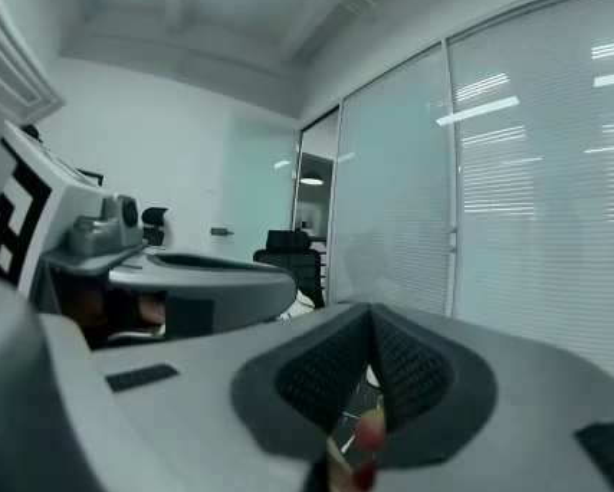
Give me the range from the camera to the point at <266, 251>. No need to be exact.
The point at <266, 251> sits about 160 cm away.
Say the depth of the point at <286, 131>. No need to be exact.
252 cm, roughly.
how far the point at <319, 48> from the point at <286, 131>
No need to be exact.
~124 cm
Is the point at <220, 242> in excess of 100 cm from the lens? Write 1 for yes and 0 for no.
1
